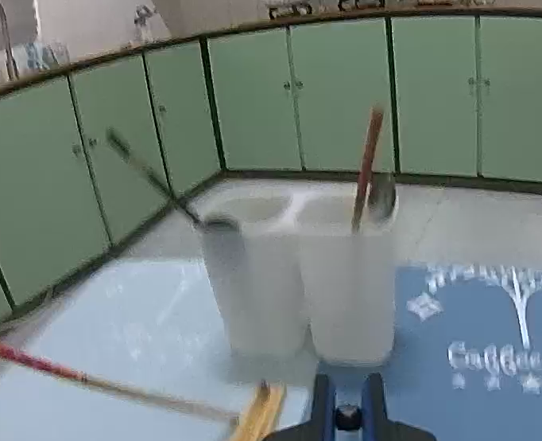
closest to cam between pixel <106, 11> and the white two-cup holder at <305, 292>?
=> The white two-cup holder at <305, 292> is closer to the camera.
Is pixel <246, 291> nearer the camera than pixel <324, 439>, or is it the reverse?
=> The closer one is pixel <324, 439>.
What's the 3D distance the white two-cup holder at <305, 292> to pixel <324, 439>?
=> Estimated: 276 mm.
Checking: how far is pixel <412, 106> from my camera right now?
=> That's 1973 mm.
Estimate the camera's range to pixel <227, 439>.
=> I'd estimate 323 mm.
What is the direct line distance between pixel <106, 11> and pixel <246, 291>?
=> approx 2548 mm
